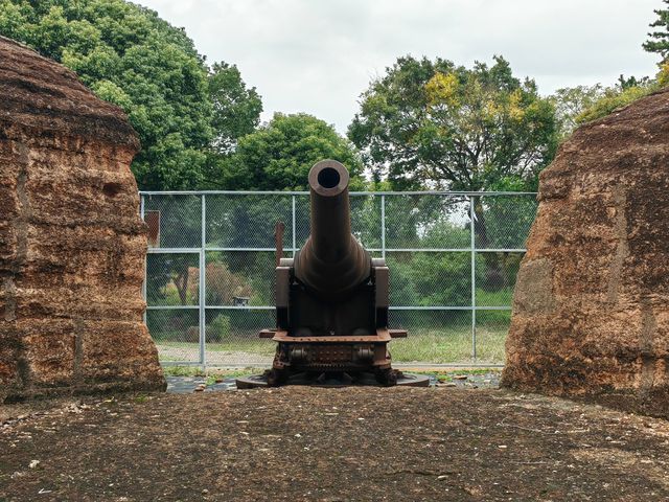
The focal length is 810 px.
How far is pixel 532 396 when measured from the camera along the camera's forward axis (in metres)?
5.79

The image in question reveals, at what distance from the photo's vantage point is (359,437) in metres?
4.64

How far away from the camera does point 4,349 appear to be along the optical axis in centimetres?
531

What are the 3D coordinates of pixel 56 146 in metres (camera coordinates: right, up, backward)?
(-1.98, 0.74, -5.78)

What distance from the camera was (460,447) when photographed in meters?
4.45

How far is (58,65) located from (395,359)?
7.74m

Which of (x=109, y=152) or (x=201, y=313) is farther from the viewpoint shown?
(x=201, y=313)

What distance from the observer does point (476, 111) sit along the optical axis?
1126 inches

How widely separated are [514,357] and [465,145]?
23.2m

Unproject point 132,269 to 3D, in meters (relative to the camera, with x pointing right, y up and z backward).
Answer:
(-1.50, -0.14, -6.02)

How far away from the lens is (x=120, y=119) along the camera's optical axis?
6246mm

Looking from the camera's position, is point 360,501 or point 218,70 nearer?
point 360,501

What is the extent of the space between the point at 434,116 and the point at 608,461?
26.0m

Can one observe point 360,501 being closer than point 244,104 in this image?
Yes

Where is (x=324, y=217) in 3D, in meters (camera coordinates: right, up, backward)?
(-0.09, 0.30, -7.17)

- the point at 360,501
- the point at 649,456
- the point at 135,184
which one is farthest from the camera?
the point at 135,184

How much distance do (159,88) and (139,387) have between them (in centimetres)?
1726

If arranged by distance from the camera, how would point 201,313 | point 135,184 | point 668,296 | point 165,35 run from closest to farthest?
point 668,296
point 135,184
point 201,313
point 165,35

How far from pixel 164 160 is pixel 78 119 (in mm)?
15250

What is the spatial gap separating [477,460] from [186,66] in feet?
66.9

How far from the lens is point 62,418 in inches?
199

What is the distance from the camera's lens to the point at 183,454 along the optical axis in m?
4.30

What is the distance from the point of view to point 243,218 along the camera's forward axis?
41.9 ft
